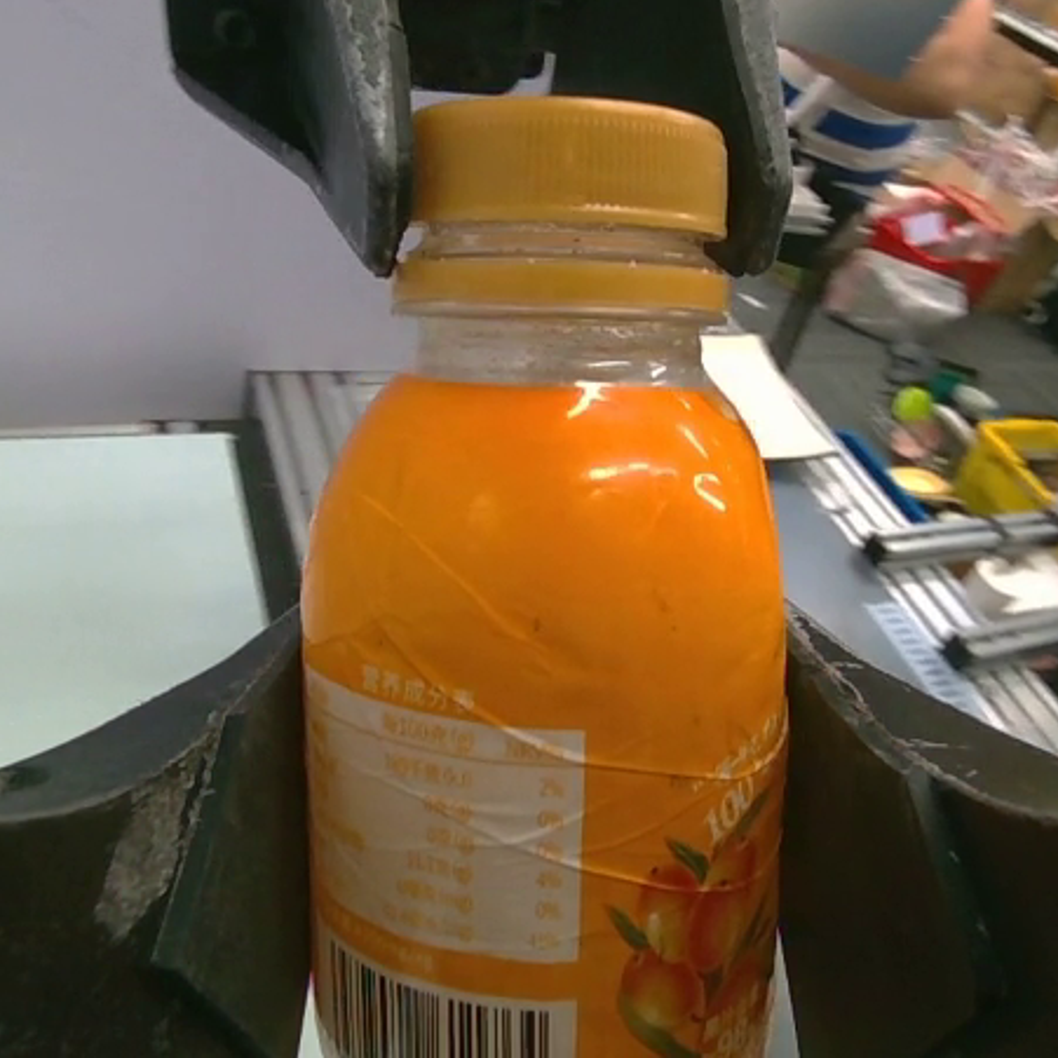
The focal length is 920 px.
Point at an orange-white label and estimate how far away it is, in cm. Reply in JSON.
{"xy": [486, 869], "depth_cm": 9.1}
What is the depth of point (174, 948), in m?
0.077
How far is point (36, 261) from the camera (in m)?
0.666
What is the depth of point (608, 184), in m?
0.090
